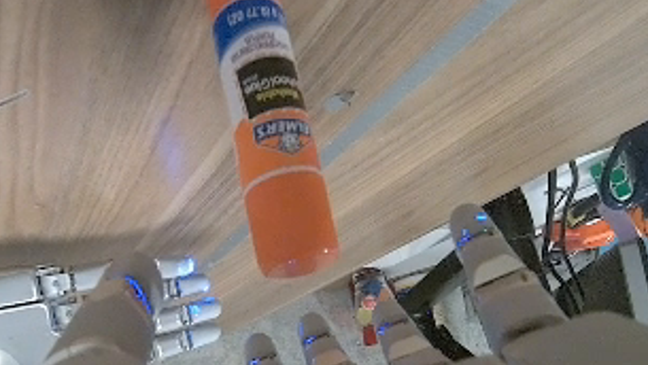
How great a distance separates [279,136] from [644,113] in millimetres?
366

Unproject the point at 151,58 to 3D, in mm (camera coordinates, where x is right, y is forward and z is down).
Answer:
(-74, 202, -48)

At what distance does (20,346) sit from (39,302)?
0.097 feet

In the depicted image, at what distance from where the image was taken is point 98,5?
6.80 inches

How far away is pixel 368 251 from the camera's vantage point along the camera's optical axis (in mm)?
579

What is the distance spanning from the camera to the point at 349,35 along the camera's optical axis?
0.756 ft

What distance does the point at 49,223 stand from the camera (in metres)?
0.30

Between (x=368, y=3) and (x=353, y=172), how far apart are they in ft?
0.52

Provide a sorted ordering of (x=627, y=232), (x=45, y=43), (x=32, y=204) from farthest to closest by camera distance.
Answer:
(x=627, y=232) → (x=32, y=204) → (x=45, y=43)

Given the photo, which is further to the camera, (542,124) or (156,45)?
(542,124)

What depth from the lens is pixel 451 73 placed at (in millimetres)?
283

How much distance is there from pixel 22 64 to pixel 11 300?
0.561 feet

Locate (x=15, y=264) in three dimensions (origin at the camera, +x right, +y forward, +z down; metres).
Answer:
(-0.247, 0.340, 0.058)

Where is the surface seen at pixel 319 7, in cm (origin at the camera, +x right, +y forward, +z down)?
(-0.4, 21.0, -6.4)

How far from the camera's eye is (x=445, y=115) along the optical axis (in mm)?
325

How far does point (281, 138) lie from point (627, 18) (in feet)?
0.73

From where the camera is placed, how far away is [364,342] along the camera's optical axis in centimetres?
105.7

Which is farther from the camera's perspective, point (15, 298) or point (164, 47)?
point (15, 298)

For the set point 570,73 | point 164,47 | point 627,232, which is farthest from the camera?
point 627,232

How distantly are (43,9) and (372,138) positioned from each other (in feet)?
0.68

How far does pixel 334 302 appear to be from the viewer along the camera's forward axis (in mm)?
1060

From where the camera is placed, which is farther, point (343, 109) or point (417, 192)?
point (417, 192)

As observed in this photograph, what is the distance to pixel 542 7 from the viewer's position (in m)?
0.26
